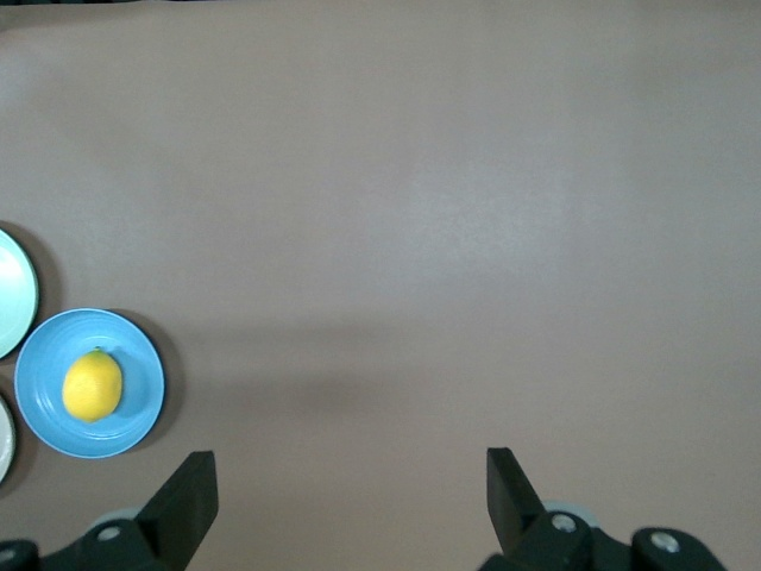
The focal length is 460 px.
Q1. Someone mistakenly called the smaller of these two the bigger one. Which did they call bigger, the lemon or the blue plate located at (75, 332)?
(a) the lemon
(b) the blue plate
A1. a

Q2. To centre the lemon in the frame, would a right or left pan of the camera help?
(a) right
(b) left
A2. b

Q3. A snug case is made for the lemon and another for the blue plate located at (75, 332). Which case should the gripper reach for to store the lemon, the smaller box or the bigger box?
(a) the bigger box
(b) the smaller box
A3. b

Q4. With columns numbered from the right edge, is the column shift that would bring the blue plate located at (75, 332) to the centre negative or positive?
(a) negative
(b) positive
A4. a

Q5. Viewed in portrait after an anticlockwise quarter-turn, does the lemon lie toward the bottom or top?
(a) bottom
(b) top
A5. a

